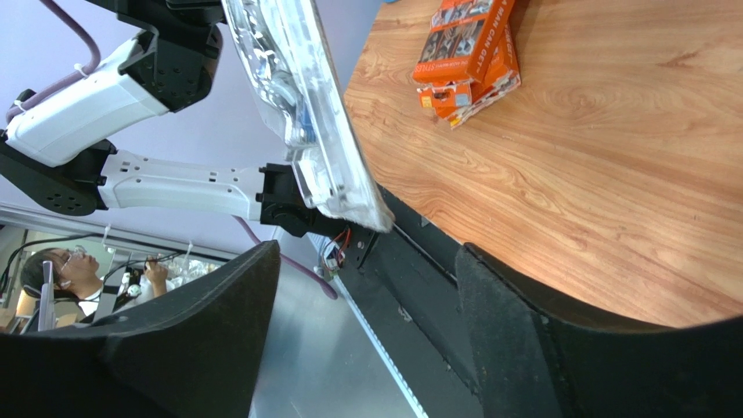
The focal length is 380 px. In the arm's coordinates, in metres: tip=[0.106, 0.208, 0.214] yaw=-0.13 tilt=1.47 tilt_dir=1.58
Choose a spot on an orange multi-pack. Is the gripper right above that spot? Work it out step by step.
Orange multi-pack: pixel (468, 21)
Spot straight below the gripper: (616, 319)
Gap right in the image: about -0.027 m
Gap up in the image: about 0.312 m
Image right, in the arm's axes = (cos(yaw), sin(yaw)) = (cos(-0.13), sin(-0.13)) = (0.992, -0.130)
Image up, in the arm's axes = (-sin(yaw), cos(yaw)) = (0.130, 0.992)
Move = gap right * image right + gap up * image up = -0.027 * (0.992, -0.130) + 0.312 * (0.130, 0.992) = (0.014, 0.313) m
Target = tip + move = (0.106, 0.208) + (0.014, 0.313) = (0.120, 0.521) m
Distance to move = sqrt(0.014^2 + 0.313^2) = 0.313 m
Lined up (within 0.02 m)? 0.313 >= 0.02, so no
